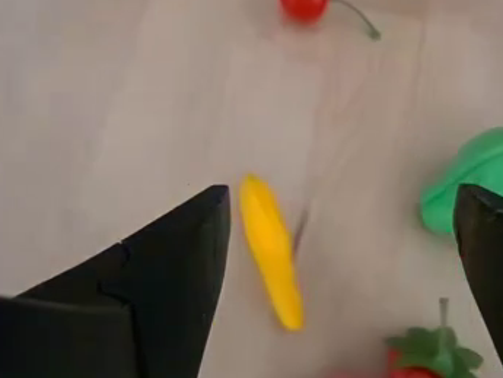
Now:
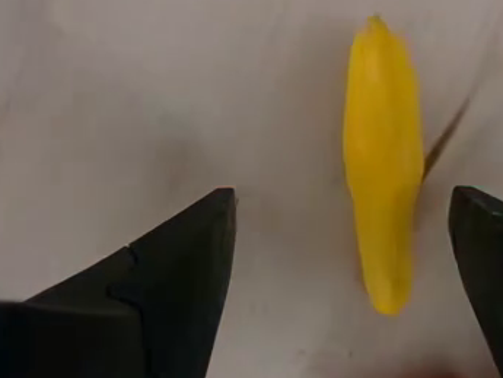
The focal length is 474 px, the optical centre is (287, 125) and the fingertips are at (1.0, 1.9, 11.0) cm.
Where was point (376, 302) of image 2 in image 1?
[286, 322]
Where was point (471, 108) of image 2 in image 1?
[311, 206]
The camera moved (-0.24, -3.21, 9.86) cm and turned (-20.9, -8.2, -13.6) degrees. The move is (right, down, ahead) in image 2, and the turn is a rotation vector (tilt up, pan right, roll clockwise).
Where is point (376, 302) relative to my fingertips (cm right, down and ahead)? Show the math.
Match in image 1: (286, 322)
Lens distortion: small
With the camera's turn undone = (286, 322) rotated by (20.9, 8.2, 13.6) degrees = (328, 143)
Parallax in y = 143 − 302 = -159 px
Pixels from centre = 143 − 125 = 18 px
Depth = (focal length × move down − pixels from centre × move ahead) ÷ parallax = (474 × (-3.21) − 18 × 9.86) ÷ (-159) = (-1521.54 − 177.48) ÷ (-159) = -1699.02 ÷ (-159) = 10.7 cm
Right of the camera = (x − centre x) × depth ÷ focal length = (376 − 287) × 10.7 ÷ 474 = 2.0 cm
Down from the camera = (y − centre y) × depth ÷ focal length = (302 − 125) × 10.7 ÷ 474 = 4.0 cm
Offset = (right, down, depth) − fingertips = (2.0, 4.0, 10.7) − (1.0, 1.9, 11.0) = (1.0, 2.1, -0.3) cm
Would the fingertips close on that exact spot? no
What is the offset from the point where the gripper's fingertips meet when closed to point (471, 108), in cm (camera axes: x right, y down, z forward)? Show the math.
Match in image 1: (311, 206)
Lens distortion: small
With the camera's turn undone = (311, 206) rotated by (20.9, 8.2, 13.6) degrees = (381, 44)
Parallax in x = 381 − 471 = -90 px
Pixels from centre = 381 − 287 = 94 px
Depth = (focal length × move right − pixels from centre × move ahead) ÷ parallax = (474 × (-0.24) − 94 × 9.86) ÷ (-90) = (-113.76 − 926.84) ÷ (-90) = -1040.6 ÷ (-90) = 11.6 cm
Right of the camera = (x − centre x) × depth ÷ focal length = (471 − 287) × 11.6 ÷ 474 = 4.5 cm
Down from the camera = (y − centre y) × depth ÷ focal length = (108 − 125) × 11.6 ÷ 474 = -0.4 cm
Offset = (right, down, depth) − fingertips = (4.5, -0.4, 11.6) − (1.0, 1.9, 11.0) = (3.5, -2.3, 0.6) cm
Would the fingertips close on that exact spot? no
